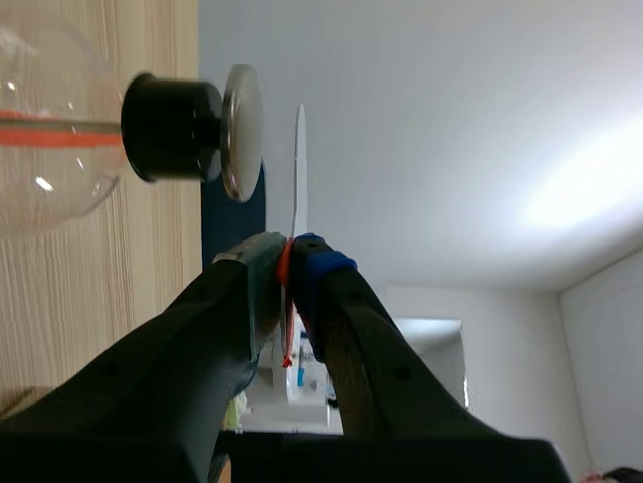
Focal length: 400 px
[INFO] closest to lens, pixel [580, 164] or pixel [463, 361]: pixel [580, 164]
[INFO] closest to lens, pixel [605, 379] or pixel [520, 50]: pixel [520, 50]
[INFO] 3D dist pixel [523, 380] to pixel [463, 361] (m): 0.4
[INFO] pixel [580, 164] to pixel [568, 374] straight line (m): 1.6
